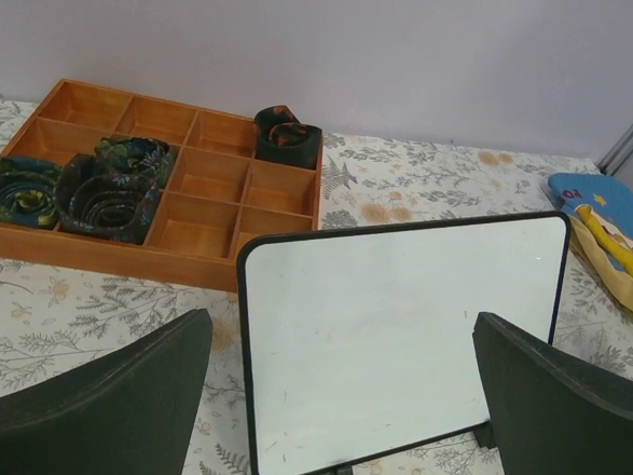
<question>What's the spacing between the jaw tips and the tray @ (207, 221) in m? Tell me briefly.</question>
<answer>Distance from the fingertips to the tray @ (207, 221): 0.433 m.</answer>
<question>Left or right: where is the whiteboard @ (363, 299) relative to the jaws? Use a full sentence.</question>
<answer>The whiteboard @ (363, 299) lies to the gripper's right.</answer>
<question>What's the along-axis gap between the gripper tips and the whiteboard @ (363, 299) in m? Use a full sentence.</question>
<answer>Along the tool axis, the whiteboard @ (363, 299) sits beyond the tool tip by 0.126 m.</answer>
